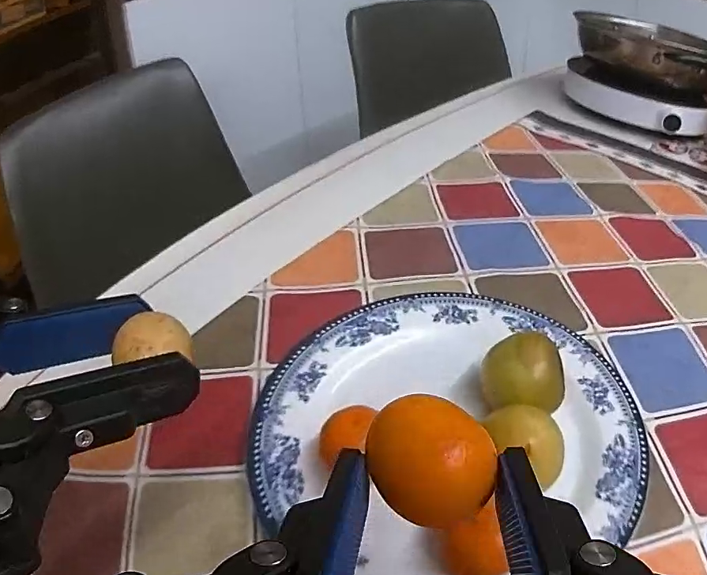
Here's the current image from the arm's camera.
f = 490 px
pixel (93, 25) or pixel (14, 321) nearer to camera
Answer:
pixel (14, 321)
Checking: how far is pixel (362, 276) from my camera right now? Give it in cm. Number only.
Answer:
37.7
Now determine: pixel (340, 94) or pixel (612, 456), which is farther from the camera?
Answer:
pixel (340, 94)
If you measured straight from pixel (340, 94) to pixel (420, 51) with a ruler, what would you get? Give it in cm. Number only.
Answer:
37.8
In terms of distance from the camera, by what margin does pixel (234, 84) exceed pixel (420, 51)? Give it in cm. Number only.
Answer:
12.8
